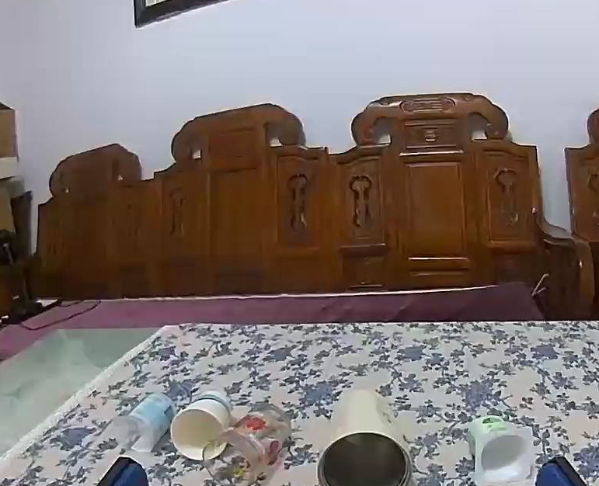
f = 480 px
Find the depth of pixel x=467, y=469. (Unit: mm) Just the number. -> 452
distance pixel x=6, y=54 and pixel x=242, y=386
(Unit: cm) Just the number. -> 240.3
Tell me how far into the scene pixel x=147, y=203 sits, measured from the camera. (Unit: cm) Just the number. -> 188.1
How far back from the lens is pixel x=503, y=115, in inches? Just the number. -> 57.2
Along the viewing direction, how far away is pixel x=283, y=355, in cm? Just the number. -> 82.6
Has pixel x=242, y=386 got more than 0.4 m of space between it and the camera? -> Yes.
